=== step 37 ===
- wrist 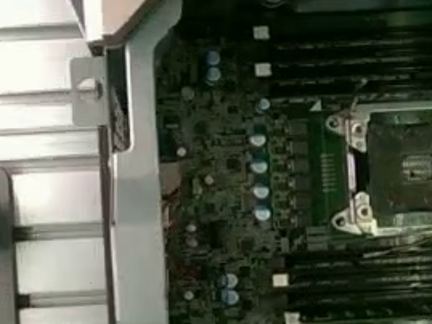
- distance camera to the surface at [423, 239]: 36.8 centimetres
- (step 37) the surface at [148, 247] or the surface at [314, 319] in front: The surface at [148, 247]
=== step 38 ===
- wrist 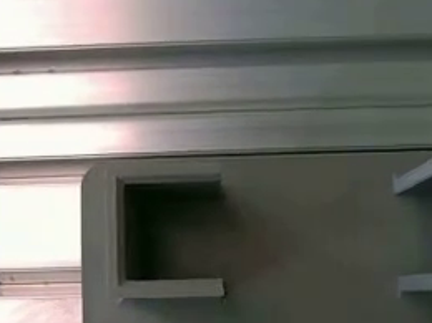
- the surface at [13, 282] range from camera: 23.1 centimetres
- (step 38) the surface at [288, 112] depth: 24.0 centimetres
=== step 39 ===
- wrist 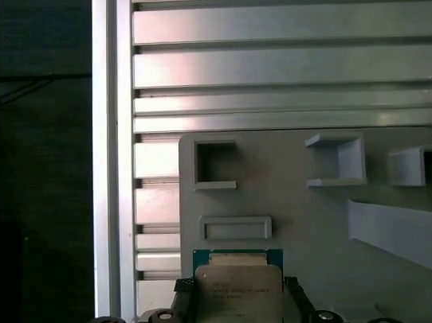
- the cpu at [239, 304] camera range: 15.0 centimetres
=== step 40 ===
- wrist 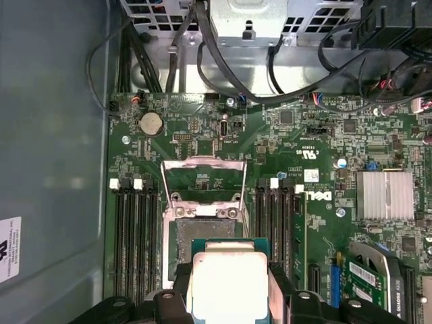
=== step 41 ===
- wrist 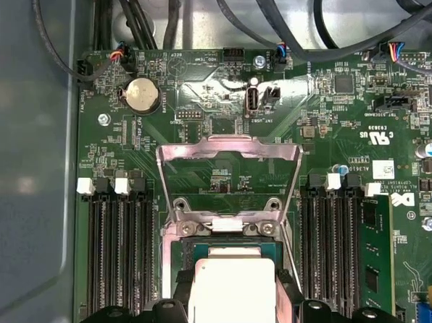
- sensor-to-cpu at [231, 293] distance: 13.6 centimetres
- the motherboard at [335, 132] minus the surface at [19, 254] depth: 4.6 centimetres
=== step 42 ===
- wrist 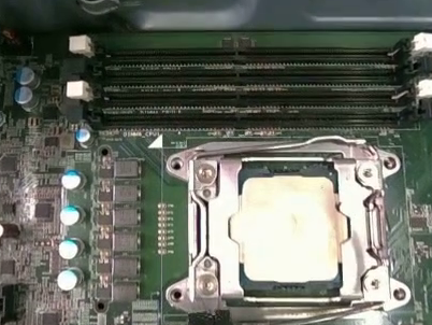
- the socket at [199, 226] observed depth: 18.0 centimetres
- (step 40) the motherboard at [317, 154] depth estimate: 24.3 centimetres
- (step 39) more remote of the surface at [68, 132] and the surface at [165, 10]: The surface at [68, 132]
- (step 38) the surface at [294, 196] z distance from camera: 22.9 centimetres
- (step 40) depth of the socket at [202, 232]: 23.5 centimetres
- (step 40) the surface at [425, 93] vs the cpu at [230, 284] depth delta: 9.1 centimetres
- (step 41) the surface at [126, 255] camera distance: 16.7 centimetres
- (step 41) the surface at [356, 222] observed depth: 16.3 centimetres
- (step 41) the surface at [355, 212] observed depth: 16.4 centimetres
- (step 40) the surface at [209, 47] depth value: 18.1 centimetres
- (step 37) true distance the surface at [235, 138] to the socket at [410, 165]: 10.0 centimetres
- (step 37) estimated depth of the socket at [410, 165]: 36.9 centimetres
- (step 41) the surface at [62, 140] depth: 16.2 centimetres
